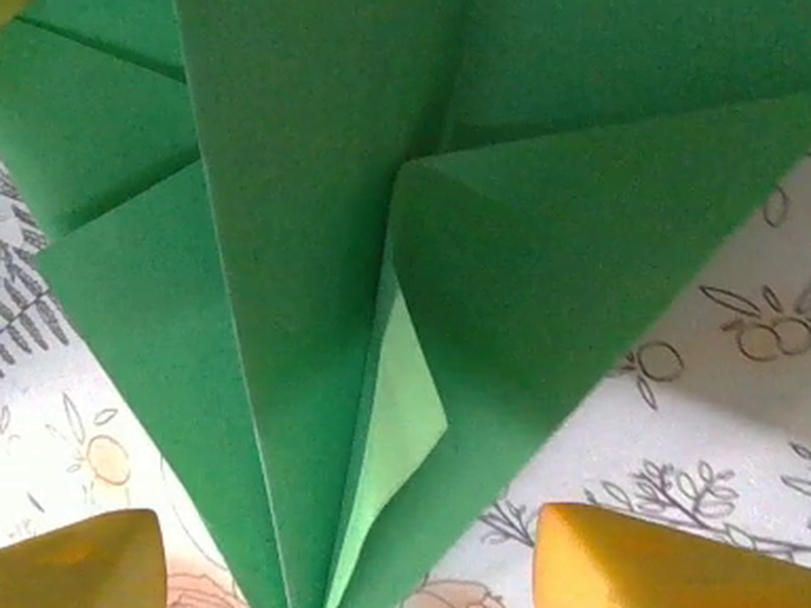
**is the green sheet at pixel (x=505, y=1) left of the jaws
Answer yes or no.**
no

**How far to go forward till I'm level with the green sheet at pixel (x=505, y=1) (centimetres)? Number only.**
3.7

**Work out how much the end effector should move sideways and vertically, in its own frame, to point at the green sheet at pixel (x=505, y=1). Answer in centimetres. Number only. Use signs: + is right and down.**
2.0, -5.4

